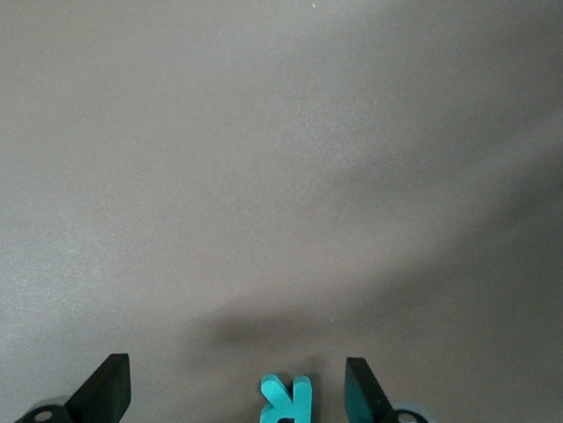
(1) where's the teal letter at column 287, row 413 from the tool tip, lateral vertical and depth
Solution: Right by 2.3 cm, down by 2.7 cm, forward by 1.6 cm
